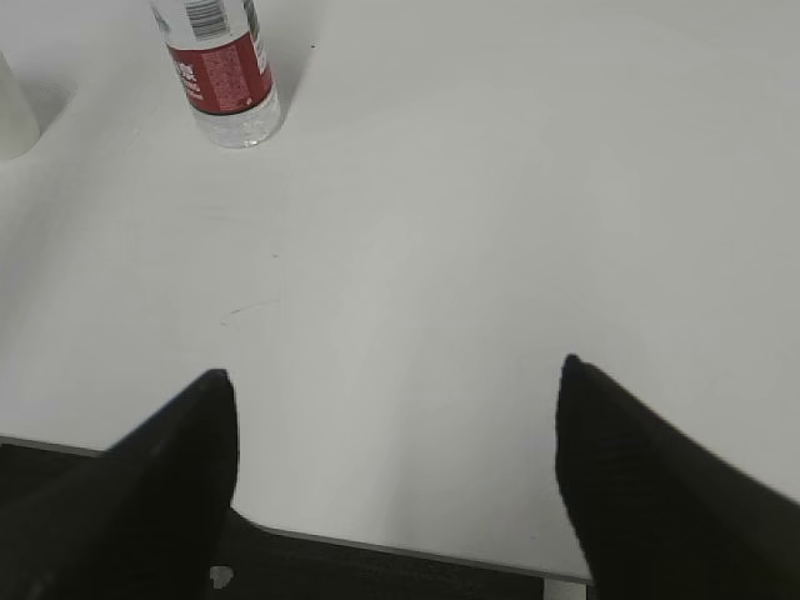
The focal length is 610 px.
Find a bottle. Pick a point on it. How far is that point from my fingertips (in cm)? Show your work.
Where the fingertips would meet: at (397, 405), depth ≈ 12.1 cm
Bottle: at (221, 69), depth ≈ 39.5 cm
Forward = object depth - fingertip depth = 39.5 - 12.1 = 27.4 cm
Right of the fingertips ≈ -11.5 cm
Down from the fingertips ≈ -15.8 cm
Straight-line distance = √(forward² + right² + down²) = √(27.4² + (-11.5)² + (-15.8)²) = 33.7 cm
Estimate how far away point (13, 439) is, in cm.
33.4
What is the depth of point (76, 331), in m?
0.370
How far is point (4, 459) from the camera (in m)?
0.327
